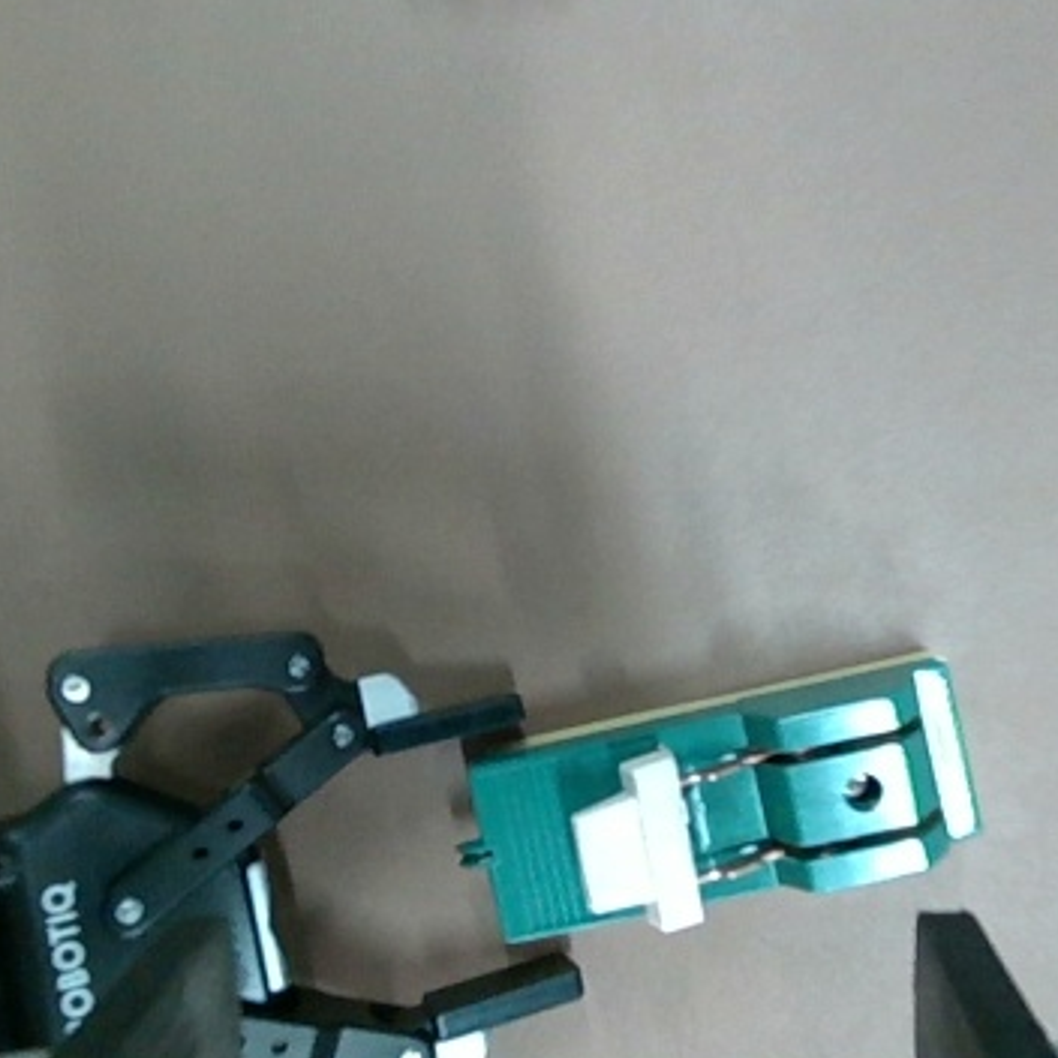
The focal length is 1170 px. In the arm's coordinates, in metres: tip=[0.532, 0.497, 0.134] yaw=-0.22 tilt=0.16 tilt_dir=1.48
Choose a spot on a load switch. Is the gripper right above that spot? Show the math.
Load switch: pixel (716, 822)
Where the gripper would land: (605, 808)
Gap right in the picture: about 0.026 m
Gap up in the picture: about -0.005 m
Picture right, in the arm's axes = (cos(yaw), sin(yaw)) = (cos(-0.22), sin(-0.22)) = (0.976, -0.218)
Picture up, in the arm's axes = (-sin(yaw), cos(yaw)) = (0.218, 0.976)
Move = gap right * picture right + gap up * picture up = 0.026 * (0.976, -0.218) + (-0.005) * (0.218, 0.976) = (0.024, -0.011) m
Goal = tip + move = (0.532, 0.497) + (0.024, -0.011) = (0.556, 0.486) m
Length of the move = sqrt(0.024^2 + (-0.011)^2) = 0.026 m
Lined up (within 0.02 m)? 0.026 >= 0.02, so no
